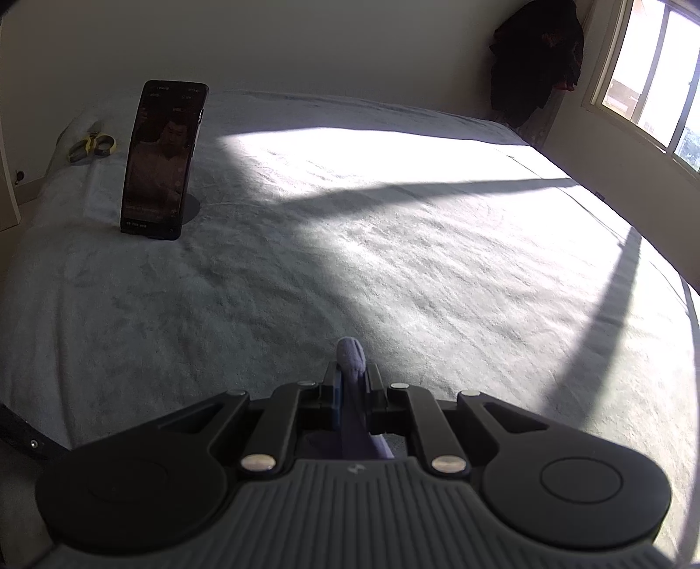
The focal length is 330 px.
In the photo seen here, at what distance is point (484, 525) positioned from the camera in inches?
1.48

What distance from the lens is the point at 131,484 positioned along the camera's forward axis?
4.1 cm

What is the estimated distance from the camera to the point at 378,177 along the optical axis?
0.498m

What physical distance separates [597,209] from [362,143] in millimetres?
872

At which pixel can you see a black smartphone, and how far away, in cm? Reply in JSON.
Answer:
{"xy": [163, 160], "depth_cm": 26.5}

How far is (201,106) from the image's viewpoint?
25.2 cm

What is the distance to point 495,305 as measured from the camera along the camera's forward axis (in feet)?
1.092

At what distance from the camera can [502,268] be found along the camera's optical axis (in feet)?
1.265

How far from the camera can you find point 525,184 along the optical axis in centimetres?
74.8

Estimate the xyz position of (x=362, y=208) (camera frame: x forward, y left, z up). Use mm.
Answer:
(406, -11, 105)

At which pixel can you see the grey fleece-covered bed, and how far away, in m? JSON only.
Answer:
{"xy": [306, 272], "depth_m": 0.296}

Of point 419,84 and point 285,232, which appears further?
point 419,84

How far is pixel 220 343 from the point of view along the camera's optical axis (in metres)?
0.221

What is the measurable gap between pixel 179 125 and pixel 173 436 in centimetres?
30.3

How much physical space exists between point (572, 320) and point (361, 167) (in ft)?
1.306

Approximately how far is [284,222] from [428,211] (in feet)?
0.701

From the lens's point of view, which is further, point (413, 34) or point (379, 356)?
point (413, 34)

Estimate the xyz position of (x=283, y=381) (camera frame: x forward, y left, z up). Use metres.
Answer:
(0.212, 0.048, -0.061)

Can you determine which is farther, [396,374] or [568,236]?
[568,236]
